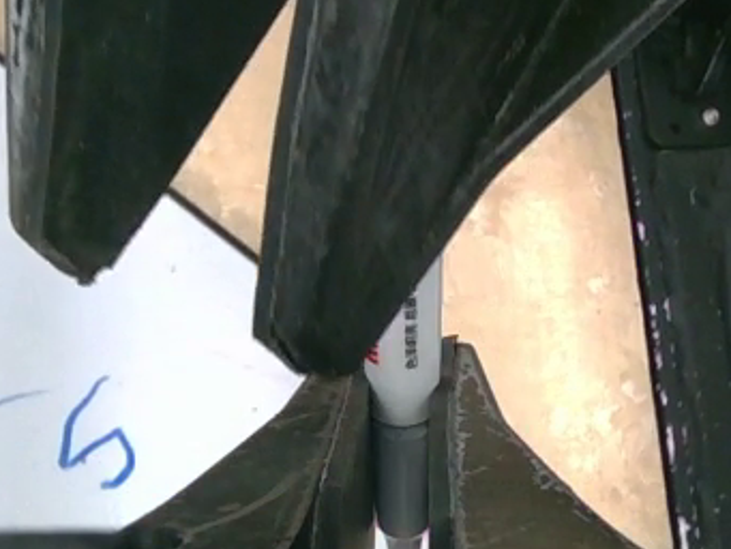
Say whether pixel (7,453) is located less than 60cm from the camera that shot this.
Yes.
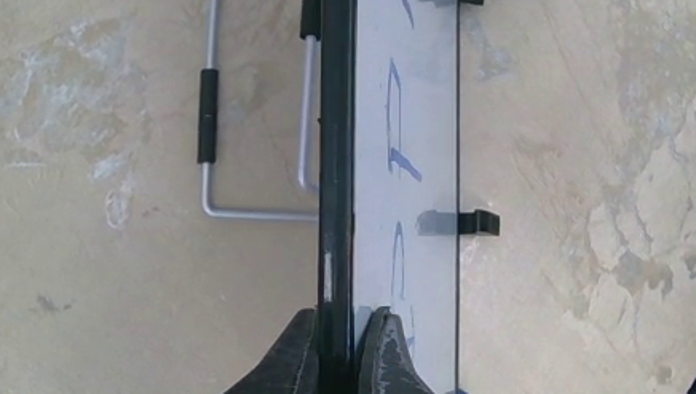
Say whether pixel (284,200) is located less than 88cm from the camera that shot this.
Yes.
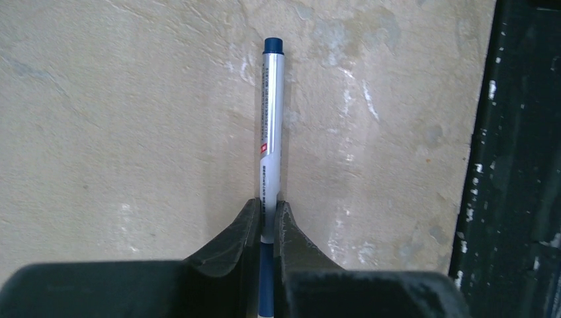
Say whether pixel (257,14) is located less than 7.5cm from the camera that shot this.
No.
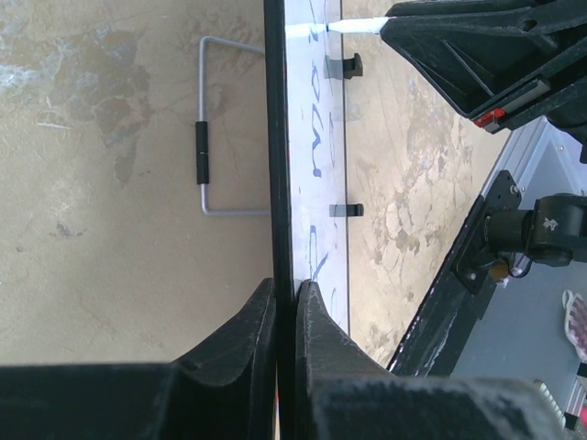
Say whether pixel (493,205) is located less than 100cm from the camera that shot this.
Yes.
